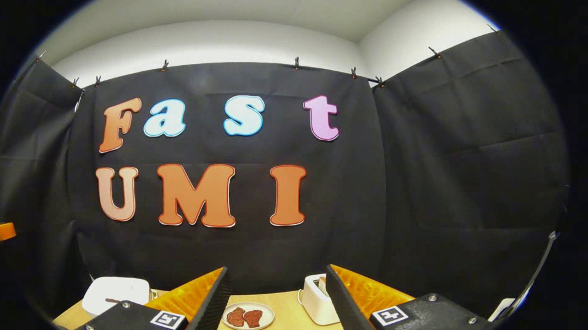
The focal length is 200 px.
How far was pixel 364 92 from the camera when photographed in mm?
1126

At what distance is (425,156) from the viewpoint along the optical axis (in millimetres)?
813

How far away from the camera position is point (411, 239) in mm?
777

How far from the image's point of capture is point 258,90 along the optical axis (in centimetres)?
94.1

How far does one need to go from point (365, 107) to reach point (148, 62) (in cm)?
139.7

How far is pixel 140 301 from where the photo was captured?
299 millimetres

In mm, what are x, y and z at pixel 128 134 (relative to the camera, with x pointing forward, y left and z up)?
(731, 832, 203)

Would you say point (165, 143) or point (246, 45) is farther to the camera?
point (246, 45)

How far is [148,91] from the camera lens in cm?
79.1

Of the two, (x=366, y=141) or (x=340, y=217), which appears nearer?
(x=340, y=217)

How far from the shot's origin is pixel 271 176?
0.876 metres

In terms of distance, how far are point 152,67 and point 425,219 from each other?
69.21 inches

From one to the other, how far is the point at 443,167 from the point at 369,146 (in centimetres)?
43.9

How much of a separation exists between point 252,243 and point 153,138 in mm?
746

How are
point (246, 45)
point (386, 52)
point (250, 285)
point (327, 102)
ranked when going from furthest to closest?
point (386, 52) → point (246, 45) → point (327, 102) → point (250, 285)

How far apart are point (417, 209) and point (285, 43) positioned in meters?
1.591

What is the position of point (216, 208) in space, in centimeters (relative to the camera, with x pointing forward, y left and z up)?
(78.8, 33.6, -21.0)

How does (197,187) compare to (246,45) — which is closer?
(197,187)

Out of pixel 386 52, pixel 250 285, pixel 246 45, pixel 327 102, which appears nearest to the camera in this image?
pixel 250 285

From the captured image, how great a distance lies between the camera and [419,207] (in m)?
0.793

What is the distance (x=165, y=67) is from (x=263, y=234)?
1.187m

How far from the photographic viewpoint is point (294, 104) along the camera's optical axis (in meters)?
0.974

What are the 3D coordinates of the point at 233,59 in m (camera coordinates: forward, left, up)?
(1.002, 0.347, 0.741)
